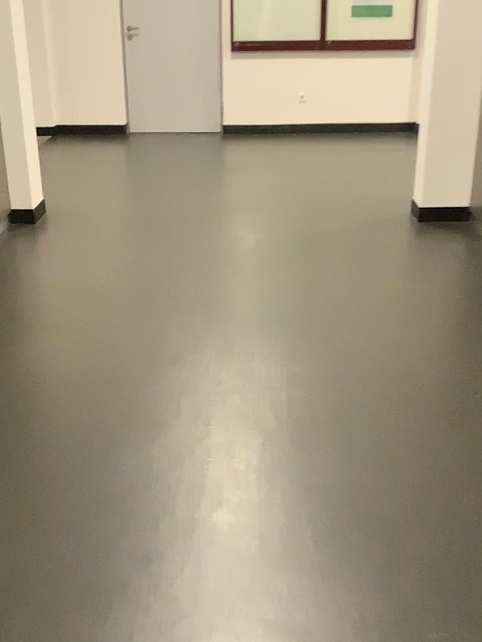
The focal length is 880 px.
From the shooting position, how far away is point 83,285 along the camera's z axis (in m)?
4.50

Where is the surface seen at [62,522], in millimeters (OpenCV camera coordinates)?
(-509, 575, 2475)

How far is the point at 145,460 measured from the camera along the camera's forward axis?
2.81 meters

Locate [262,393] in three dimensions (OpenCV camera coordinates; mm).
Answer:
(80, 271, 3281)

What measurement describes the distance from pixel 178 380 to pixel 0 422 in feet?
2.30

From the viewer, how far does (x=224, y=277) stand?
4.64 meters

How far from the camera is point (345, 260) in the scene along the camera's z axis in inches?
194

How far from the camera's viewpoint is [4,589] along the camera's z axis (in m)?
2.19

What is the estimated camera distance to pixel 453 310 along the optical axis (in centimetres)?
418

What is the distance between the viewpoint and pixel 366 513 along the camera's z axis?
251 cm

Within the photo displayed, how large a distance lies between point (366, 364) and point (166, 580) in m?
1.58

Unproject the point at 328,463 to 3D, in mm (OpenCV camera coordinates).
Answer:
(280, 456, 2781)

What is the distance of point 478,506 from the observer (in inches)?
100

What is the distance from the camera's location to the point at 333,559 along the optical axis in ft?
7.55
